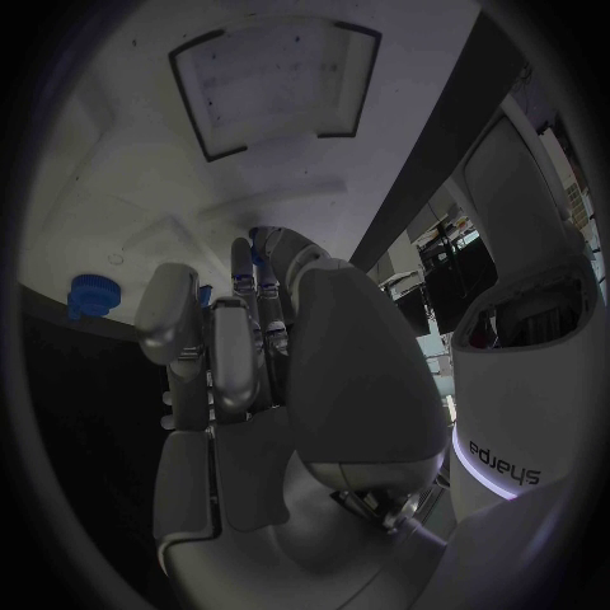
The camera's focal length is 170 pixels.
How far back from the lens is the surface at <346, 132>, in centimetres? -> Roughly 6.2 centimetres.
What's the distance from my viewpoint to the surface at <291, 154>, in centimetres? -> The surface at <291, 154> sits about 8.5 centimetres away.
The surface at <309, 233>: less than 6 centimetres from camera? Write 1 for yes and 0 for no. -> 0
Please report the distance between the lens and the surface at <435, 306>. Answer in centimetres. -> Roughly 101.8 centimetres from the viewpoint.
does the surface at <417, 164> sit closer to the lens than the surface at <282, 150> does
Write 1 for yes and 0 for no. -> 0
Depth of the surface at <414, 151> from the viewer, in centimetres? -> 9.6 centimetres, roughly.
Tell me the distance between the surface at <282, 150> and the surface at <414, 151>. Answer in centimetres. -> Estimated: 10.5 centimetres.
How much distance lies between the surface at <291, 154> and the surface at <309, 233>, point to point, in centimetres? -> Estimated: 7.3 centimetres.
